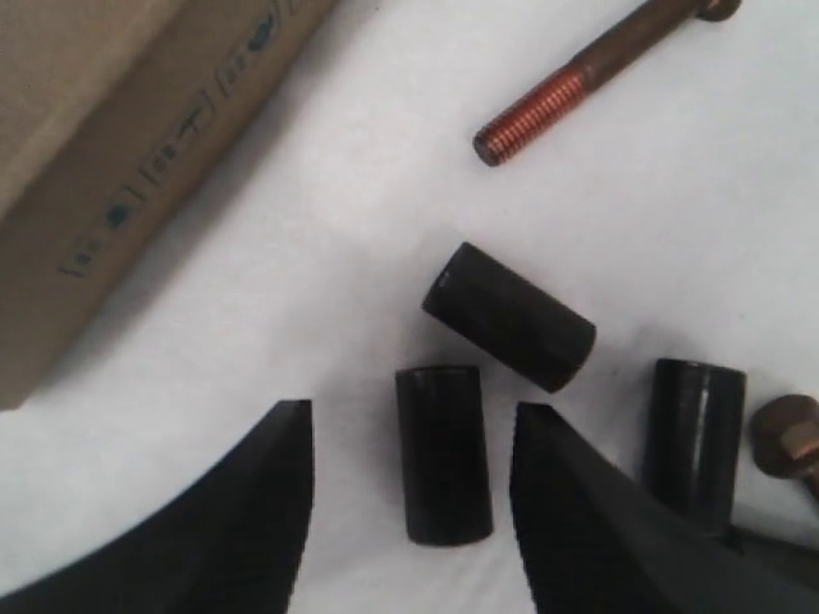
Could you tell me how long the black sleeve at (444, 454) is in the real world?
3.4 cm
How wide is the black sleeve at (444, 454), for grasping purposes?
1.7 cm
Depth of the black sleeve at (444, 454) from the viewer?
12.1 cm
